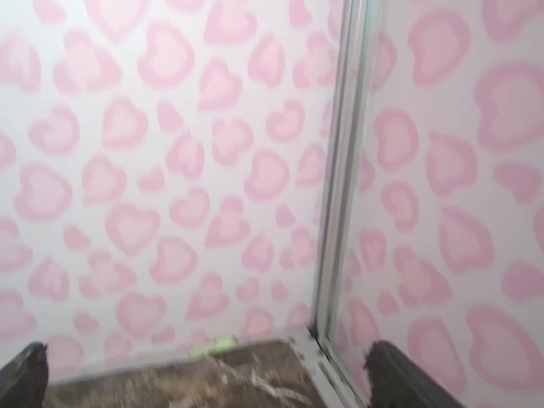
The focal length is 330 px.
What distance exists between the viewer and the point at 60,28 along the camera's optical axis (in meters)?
0.322

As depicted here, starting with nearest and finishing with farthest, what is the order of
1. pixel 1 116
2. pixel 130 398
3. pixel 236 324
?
pixel 1 116, pixel 130 398, pixel 236 324

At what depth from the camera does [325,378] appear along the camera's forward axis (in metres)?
0.509

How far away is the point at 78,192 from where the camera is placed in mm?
391

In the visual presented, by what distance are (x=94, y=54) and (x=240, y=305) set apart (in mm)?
412

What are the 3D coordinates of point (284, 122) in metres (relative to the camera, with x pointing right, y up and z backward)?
(0.015, 0.110, -0.477)

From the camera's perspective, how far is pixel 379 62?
0.441 metres

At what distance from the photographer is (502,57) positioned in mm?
323

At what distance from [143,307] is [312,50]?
42.5 cm

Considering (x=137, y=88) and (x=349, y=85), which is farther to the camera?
(x=349, y=85)

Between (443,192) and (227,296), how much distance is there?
328 millimetres

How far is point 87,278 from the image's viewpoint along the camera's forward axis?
1.417ft

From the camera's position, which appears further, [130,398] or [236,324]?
[236,324]

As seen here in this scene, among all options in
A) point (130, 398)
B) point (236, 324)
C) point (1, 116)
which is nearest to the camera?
point (1, 116)

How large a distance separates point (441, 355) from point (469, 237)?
0.135m

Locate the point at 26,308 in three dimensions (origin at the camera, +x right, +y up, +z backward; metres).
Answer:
(-0.338, -0.135, -0.405)

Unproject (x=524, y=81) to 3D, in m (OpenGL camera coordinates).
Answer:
(0.203, 0.096, -0.312)

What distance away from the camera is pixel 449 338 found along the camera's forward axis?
41.2 cm

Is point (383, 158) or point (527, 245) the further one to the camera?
point (383, 158)

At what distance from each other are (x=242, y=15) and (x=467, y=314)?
1.307 ft

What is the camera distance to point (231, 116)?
1.453 ft

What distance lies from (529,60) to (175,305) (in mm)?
483

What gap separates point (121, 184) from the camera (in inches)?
16.19
